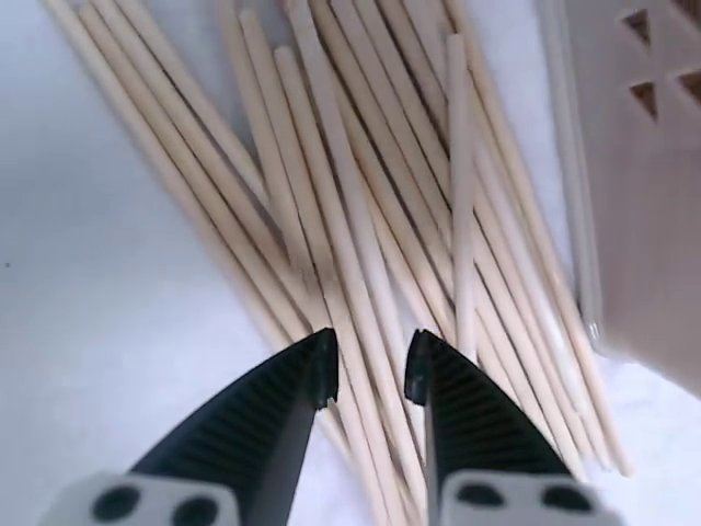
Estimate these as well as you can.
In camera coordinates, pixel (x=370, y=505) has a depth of 16.3 cm.
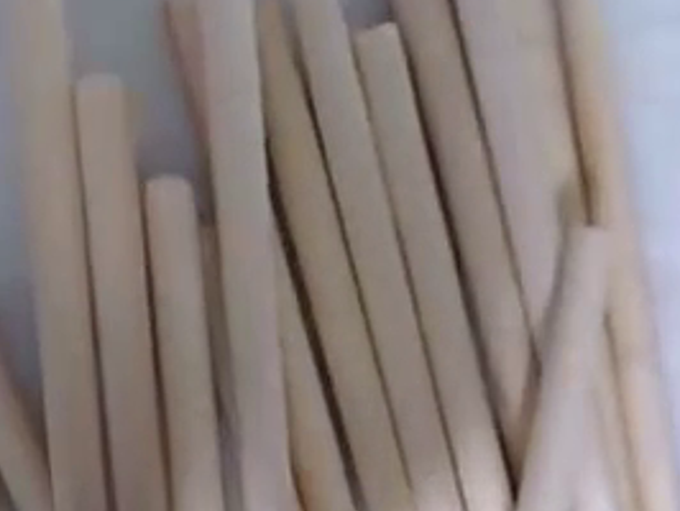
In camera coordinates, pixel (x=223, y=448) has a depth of 12.9 cm.
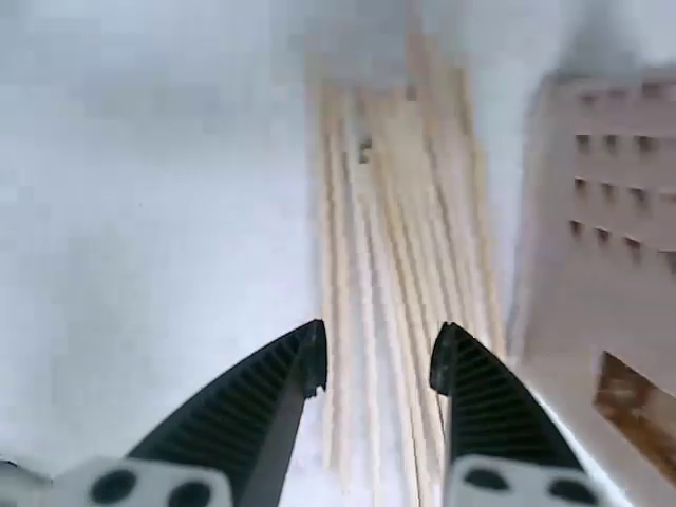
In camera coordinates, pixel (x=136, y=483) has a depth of 7.2 cm.
